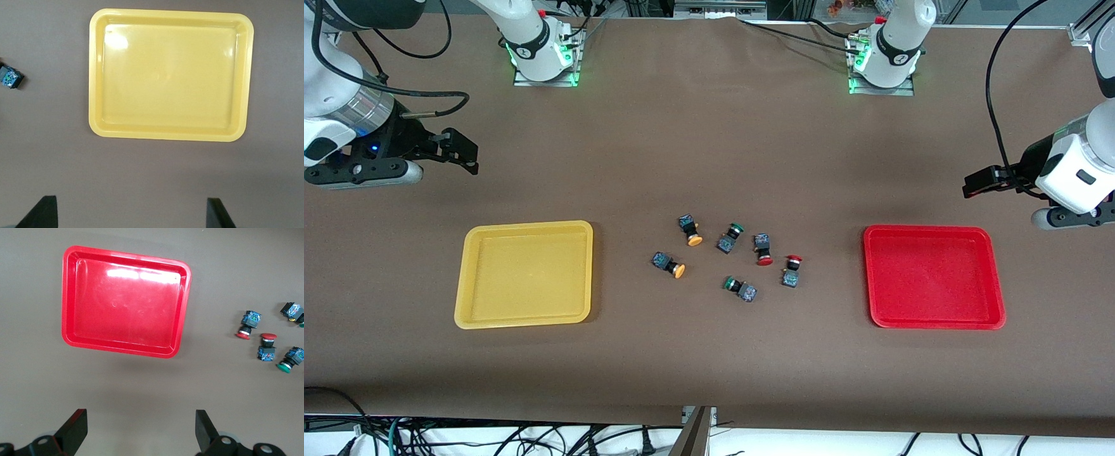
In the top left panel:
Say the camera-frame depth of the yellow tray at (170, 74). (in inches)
21.9 inches
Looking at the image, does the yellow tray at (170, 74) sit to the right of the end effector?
Yes
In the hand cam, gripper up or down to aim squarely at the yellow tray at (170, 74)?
Up
